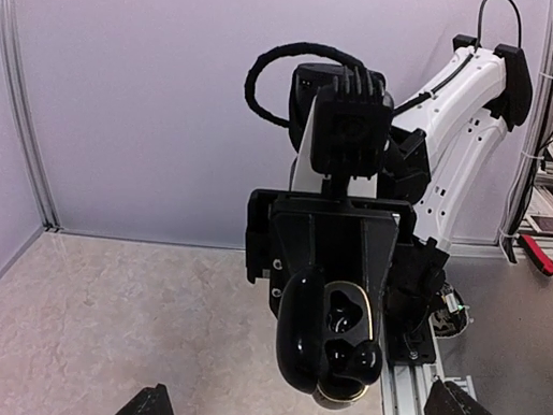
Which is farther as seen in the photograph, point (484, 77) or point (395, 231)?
point (484, 77)

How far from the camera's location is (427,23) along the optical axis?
1.726 feet

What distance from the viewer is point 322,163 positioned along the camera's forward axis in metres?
0.18

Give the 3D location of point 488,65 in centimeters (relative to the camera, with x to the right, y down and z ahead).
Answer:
(23.9, -16.4, 36.5)

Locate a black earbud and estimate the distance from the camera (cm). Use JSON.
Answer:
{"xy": [359, 363], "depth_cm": 12.4}

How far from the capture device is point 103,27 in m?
0.59

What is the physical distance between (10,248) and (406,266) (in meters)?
0.78

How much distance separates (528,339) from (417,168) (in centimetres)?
38.8

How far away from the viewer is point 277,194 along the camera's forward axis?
22.4 cm

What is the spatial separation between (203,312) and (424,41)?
1.823ft

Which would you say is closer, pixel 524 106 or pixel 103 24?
pixel 524 106

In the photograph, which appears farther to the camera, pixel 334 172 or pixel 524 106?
pixel 524 106

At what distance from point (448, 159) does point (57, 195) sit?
808 millimetres

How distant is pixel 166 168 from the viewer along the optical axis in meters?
0.72

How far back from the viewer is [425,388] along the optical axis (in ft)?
1.40

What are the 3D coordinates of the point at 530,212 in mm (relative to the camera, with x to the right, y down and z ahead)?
(633, 8, 799)

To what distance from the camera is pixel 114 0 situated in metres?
0.56

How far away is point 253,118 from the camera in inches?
25.52
